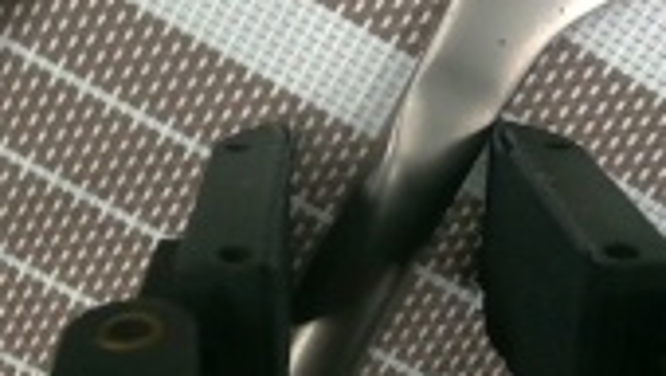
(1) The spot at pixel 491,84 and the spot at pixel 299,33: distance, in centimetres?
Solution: 2.6 centimetres
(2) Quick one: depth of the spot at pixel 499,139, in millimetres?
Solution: 91 millimetres
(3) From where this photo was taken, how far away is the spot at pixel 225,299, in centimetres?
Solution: 6.9 centimetres
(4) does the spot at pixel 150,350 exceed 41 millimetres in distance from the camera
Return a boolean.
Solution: True
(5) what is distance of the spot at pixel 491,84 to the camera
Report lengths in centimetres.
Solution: 9.3 centimetres
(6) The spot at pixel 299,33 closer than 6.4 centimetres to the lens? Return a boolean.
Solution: False
